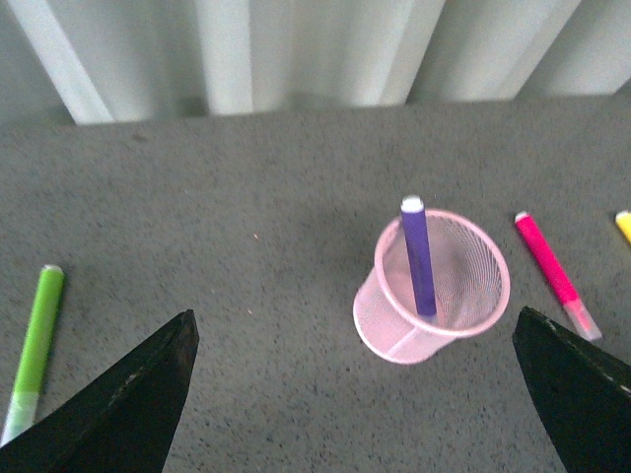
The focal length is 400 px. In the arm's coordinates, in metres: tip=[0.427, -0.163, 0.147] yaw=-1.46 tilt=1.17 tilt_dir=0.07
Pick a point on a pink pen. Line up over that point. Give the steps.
Pink pen: at (533, 236)
Spot straight below the gripper: (291, 458)
Offset right in the picture ≈ 0.237 m
Offset up in the picture ≈ 0.201 m
Picture right, in the arm's axes = (cos(yaw), sin(yaw)) = (cos(-1.46), sin(-1.46)) = (0.111, -0.994)
Picture up, in the arm's axes = (-sin(yaw), cos(yaw)) = (0.994, 0.111)
Move = offset right × picture right + offset up × picture up = 0.237 × (0.111, -0.994) + 0.201 × (0.994, 0.111) = (0.226, -0.213) m
Goal = tip + move = (0.427, -0.163) + (0.226, -0.213) = (0.653, -0.376) m
Distance to move = √(0.226² + (-0.213)²) = 0.311 m
Lined up before the move (within 0.02 m)? 0.311 ≥ 0.02, so no
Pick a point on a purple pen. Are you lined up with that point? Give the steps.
Purple pen: at (412, 209)
Spot straight below the gripper: (291, 458)
Offset right in the picture ≈ 0.064 m
Offset up in the picture ≈ 0.126 m
Picture right, in the arm's axes = (cos(yaw), sin(yaw)) = (cos(-1.46), sin(-1.46)) = (0.111, -0.994)
Picture up, in the arm's axes = (-sin(yaw), cos(yaw)) = (0.994, 0.111)
Move = offset right × picture right + offset up × picture up = 0.064 × (0.111, -0.994) + 0.126 × (0.994, 0.111) = (0.132, -0.050) m
Goal = tip + move = (0.427, -0.163) + (0.132, -0.050) = (0.559, -0.213) m
Distance to move = √(0.132² + (-0.050)²) = 0.141 m
Lined up (within 0.02 m)? 0.141 ≥ 0.02, so no
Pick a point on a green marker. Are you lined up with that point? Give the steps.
Green marker: at (32, 369)
Spot straight below the gripper: (291, 458)
Offset right in the picture ≈ -0.191 m
Offset up in the picture ≈ 0.049 m
Picture right, in the arm's axes = (cos(yaw), sin(yaw)) = (cos(-1.46), sin(-1.46)) = (0.111, -0.994)
Picture up, in the arm's axes = (-sin(yaw), cos(yaw)) = (0.994, 0.111)
Move = offset right × picture right + offset up × picture up = -0.191 × (0.111, -0.994) + 0.049 × (0.994, 0.111) = (0.028, 0.195) m
Goal = tip + move = (0.427, -0.163) + (0.028, 0.195) = (0.455, 0.032) m
Distance to move = √(0.028² + 0.195²) = 0.197 m
Lined up (within 0.02 m)? 0.197 ≥ 0.02, so no
